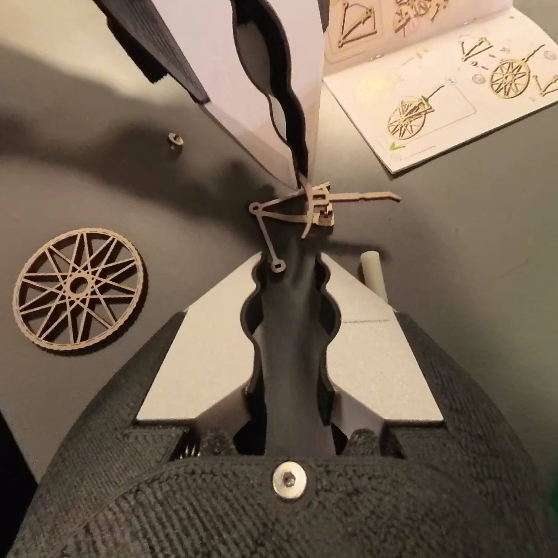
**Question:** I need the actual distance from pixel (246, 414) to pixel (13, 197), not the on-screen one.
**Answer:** 19.9 centimeters

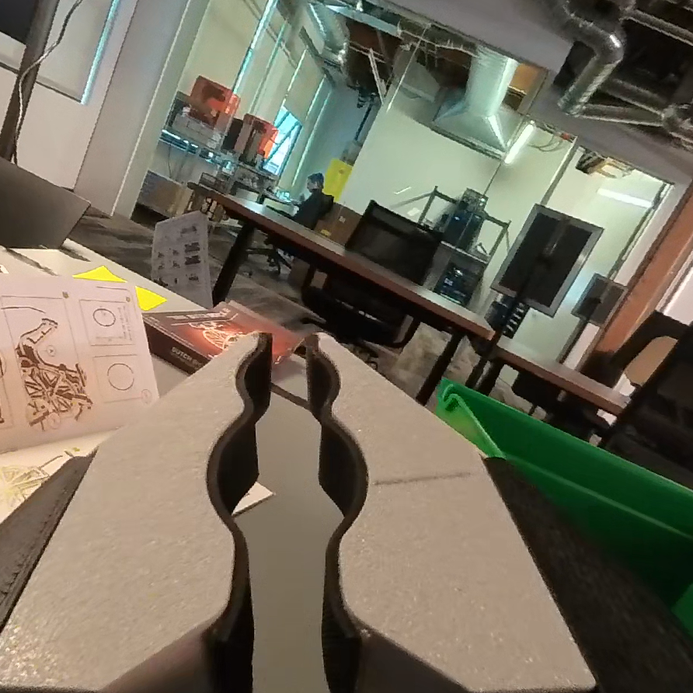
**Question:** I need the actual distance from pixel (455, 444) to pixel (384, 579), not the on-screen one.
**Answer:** 3.1 centimeters

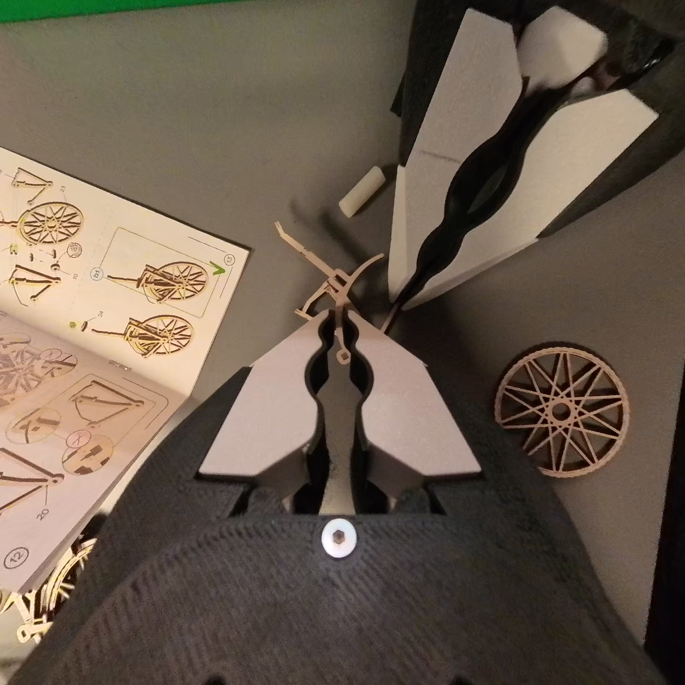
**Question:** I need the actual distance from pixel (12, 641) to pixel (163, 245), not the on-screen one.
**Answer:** 23.7 centimeters

